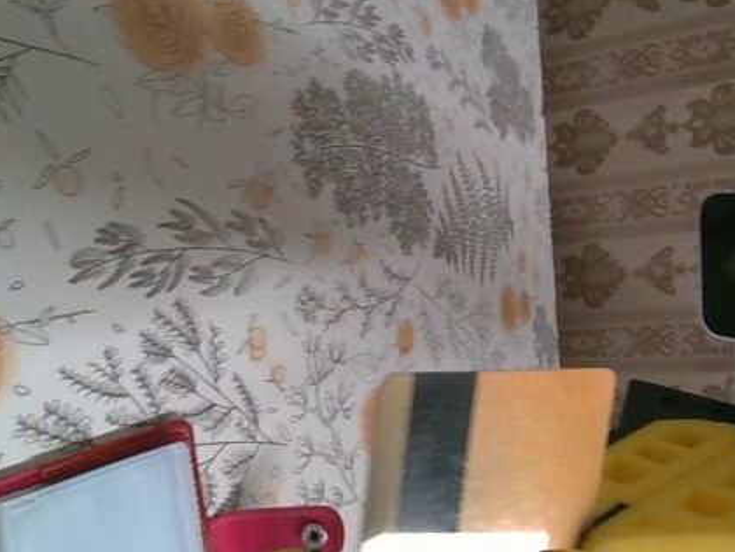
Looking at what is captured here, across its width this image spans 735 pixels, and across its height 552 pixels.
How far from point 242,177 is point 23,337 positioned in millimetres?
115

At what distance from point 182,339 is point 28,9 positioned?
11.4 cm

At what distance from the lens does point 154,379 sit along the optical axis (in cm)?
24.1

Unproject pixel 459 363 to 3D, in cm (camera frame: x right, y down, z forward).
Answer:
(6.3, 6.0, 45.7)

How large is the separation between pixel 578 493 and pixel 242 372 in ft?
0.605

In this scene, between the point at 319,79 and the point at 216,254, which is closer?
the point at 216,254

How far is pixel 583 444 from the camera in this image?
115 mm

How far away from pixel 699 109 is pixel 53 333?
0.635m

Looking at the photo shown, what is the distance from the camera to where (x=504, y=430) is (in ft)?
0.349

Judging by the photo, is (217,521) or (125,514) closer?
(125,514)

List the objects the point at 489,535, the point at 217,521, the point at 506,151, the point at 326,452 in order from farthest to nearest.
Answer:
the point at 506,151 > the point at 326,452 > the point at 217,521 > the point at 489,535

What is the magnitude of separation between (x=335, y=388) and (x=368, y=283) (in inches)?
2.51

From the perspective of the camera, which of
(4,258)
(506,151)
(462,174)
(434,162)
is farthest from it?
(506,151)

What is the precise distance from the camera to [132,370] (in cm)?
23.3

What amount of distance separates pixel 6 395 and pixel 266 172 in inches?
5.68

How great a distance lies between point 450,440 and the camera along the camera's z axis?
102mm

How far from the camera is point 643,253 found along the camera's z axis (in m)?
0.680

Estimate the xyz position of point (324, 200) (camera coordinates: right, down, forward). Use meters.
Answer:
(-0.020, -0.036, 0.338)

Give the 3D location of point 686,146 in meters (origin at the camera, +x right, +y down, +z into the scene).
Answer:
(0.315, -0.128, 0.660)

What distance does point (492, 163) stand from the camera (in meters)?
0.540

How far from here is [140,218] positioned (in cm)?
24.3

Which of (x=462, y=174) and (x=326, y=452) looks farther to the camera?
(x=462, y=174)

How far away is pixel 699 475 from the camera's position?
137 mm
